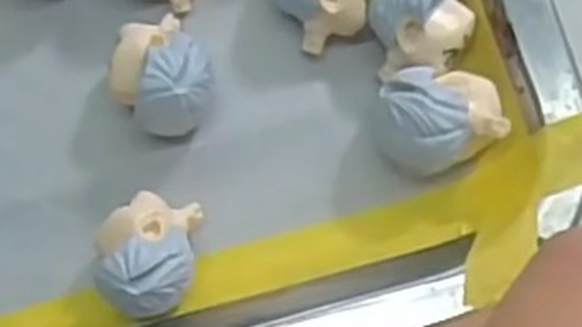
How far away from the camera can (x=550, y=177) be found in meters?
0.241

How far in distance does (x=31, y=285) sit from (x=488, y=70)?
12.2 centimetres

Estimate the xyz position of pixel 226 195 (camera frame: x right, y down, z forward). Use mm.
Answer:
(-16, 8, 258)

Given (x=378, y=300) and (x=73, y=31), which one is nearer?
(x=378, y=300)

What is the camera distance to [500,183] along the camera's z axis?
249 millimetres

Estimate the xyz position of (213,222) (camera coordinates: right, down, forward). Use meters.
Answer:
(-0.019, 0.014, 0.257)

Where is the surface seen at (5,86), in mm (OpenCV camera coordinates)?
(-72, -20, 263)

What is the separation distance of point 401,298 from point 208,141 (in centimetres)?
6.1

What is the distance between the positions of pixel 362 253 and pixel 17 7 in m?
0.108

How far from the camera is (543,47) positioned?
248 millimetres

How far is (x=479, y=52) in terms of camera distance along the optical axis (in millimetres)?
254

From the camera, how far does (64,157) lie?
260 millimetres

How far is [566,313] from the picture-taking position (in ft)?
0.539

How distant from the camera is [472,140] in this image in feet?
0.792

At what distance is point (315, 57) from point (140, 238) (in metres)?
0.064

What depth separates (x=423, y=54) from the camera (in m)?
0.248

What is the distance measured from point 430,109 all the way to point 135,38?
0.070 metres

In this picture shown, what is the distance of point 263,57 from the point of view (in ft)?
0.860

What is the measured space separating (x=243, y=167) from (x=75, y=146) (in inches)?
1.68
